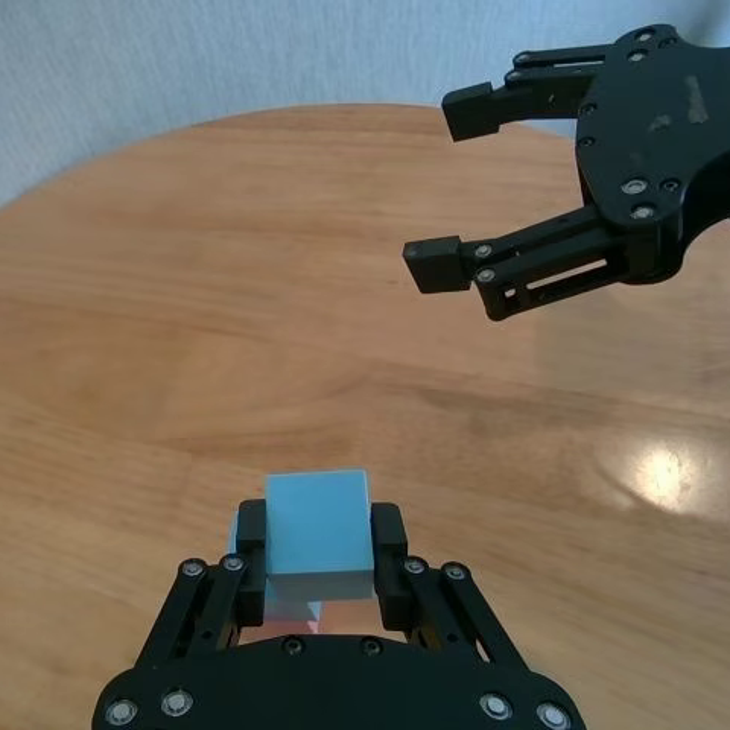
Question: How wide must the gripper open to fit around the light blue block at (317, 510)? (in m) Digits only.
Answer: 0.028

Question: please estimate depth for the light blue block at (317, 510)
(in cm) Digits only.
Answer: 16.7

